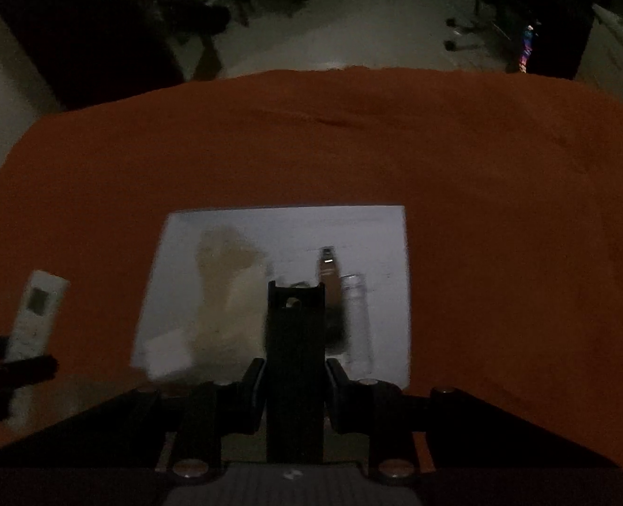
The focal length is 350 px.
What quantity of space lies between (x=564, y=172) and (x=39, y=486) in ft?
2.19

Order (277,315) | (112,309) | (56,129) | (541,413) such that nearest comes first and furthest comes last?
(277,315)
(541,413)
(112,309)
(56,129)

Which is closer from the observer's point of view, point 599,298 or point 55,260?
point 599,298

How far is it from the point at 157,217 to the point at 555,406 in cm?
63.6

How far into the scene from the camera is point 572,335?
348mm

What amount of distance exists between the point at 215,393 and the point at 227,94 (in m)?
0.73

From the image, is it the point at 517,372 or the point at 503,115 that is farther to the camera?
the point at 503,115

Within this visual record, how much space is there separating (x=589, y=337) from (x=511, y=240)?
175 millimetres

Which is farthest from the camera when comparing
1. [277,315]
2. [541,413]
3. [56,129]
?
[56,129]

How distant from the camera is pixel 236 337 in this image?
14.87 inches

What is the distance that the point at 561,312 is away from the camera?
36.6 centimetres

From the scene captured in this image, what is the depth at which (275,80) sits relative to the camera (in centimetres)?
68.8

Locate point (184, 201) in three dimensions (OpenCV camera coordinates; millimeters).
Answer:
(-208, -88, 547)

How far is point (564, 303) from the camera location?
37.1 centimetres

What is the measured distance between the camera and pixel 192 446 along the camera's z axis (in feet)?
0.20

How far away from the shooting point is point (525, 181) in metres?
0.47

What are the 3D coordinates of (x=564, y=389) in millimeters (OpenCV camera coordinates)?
(312, 154, 318)

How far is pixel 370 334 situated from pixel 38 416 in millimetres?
482

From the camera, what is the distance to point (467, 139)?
1.766 feet

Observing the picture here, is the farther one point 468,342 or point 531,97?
point 531,97

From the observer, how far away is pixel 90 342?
418 millimetres

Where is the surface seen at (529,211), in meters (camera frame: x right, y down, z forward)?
(0.325, -0.071, 0.448)

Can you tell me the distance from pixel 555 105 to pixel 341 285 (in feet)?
1.93
